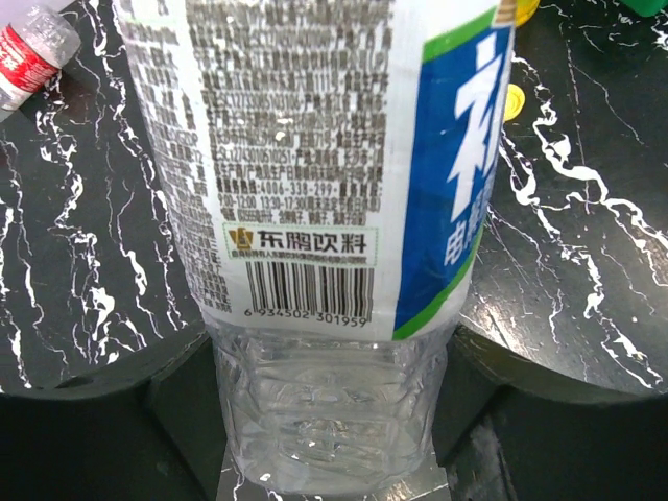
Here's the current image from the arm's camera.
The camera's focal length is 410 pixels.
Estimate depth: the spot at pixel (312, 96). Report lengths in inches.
Depth: 2.3 inches.

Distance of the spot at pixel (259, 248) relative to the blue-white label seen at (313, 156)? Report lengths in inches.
Best guess: 0.8 inches.

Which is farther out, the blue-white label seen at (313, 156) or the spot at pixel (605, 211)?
The spot at pixel (605, 211) lies farther out.

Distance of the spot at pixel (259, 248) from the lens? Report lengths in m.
Depth: 0.071 meters.

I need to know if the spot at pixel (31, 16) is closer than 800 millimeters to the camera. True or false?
True.

